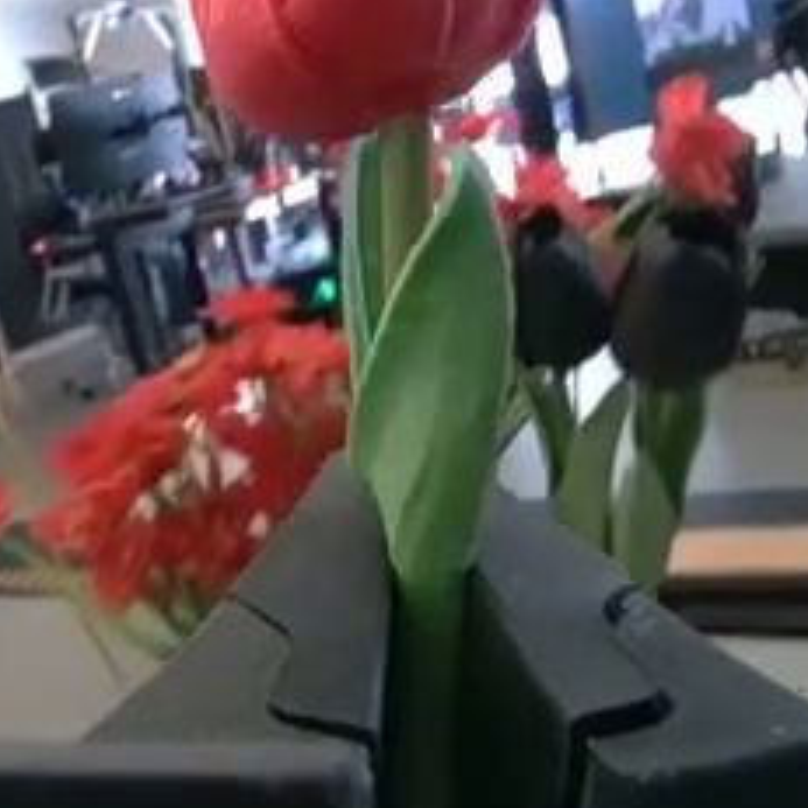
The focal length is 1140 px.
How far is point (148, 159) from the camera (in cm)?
424.1
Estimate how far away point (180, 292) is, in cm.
420.6
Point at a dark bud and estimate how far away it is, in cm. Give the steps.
Position in the image: (561, 302)
Edge pixels: (558, 214), (564, 367)
Span in the image = sqrt((564 - 558)^2 + (367 - 214)^2) = 153 px
Actual span ≈ 4.1 cm
Distance from the camera = focal length * actual span / span in the image = 1140 * 4.1 / 153 = 30.5 cm
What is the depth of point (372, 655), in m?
0.067
